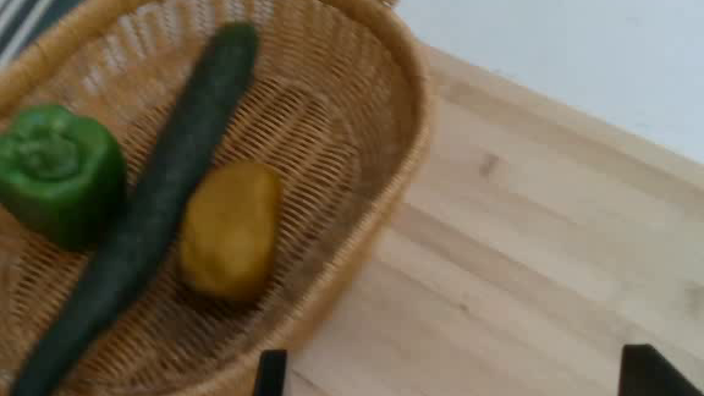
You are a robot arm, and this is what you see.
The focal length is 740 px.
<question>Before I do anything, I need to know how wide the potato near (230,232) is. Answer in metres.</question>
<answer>~0.056 m</answer>
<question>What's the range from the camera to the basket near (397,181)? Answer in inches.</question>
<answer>~16.0 in</answer>
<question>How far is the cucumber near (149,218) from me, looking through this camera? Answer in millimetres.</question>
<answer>~425 mm</answer>
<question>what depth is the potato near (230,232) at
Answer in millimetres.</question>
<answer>~418 mm</answer>
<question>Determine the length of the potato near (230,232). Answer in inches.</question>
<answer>~3.4 in</answer>
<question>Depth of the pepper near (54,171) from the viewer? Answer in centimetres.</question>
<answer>~42.6 cm</answer>
